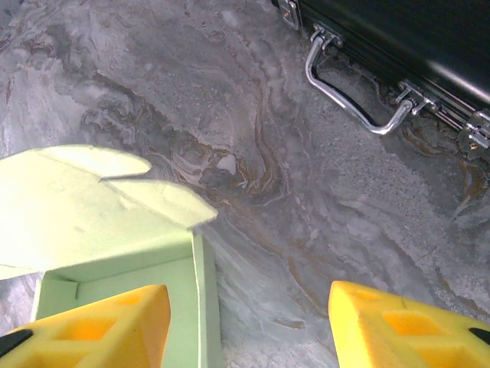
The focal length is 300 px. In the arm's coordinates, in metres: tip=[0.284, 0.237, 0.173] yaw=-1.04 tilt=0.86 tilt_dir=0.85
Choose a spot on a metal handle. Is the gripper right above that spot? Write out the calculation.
Metal handle: pixel (334, 93)
Going straight down, the gripper lands at: (318, 295)
Error right in the picture ~ 0.034 m
Error up in the picture ~ 0.164 m
Picture right, in the arm's axes = (cos(yaw), sin(yaw)) = (cos(-1.04), sin(-1.04)) = (0.506, -0.862)
Picture up, in the arm's axes = (-sin(yaw), cos(yaw)) = (0.862, 0.506)
Move = error right * picture right + error up * picture up = 0.034 * (0.506, -0.862) + 0.164 * (0.862, 0.506) = (0.159, 0.054) m
New position = tip + move = (0.284, 0.237) + (0.159, 0.054) = (0.443, 0.291) m
Distance to move = sqrt(0.159**2 + 0.054**2) = 0.168 m
Lined up (within 0.02 m)? 0.168 >= 0.02, so no
